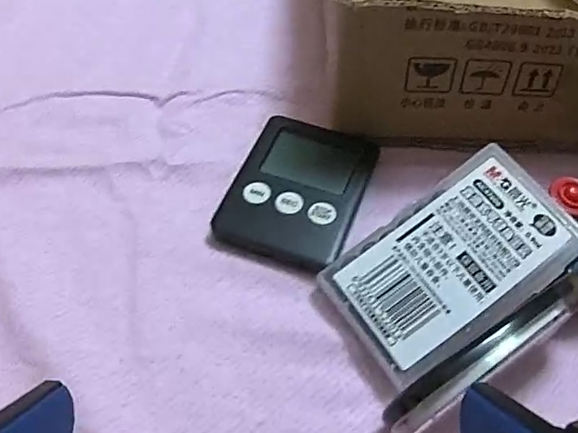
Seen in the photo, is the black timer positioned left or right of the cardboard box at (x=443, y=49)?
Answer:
left
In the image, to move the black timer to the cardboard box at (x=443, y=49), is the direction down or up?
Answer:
up
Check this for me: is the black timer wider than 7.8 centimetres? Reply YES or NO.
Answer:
NO
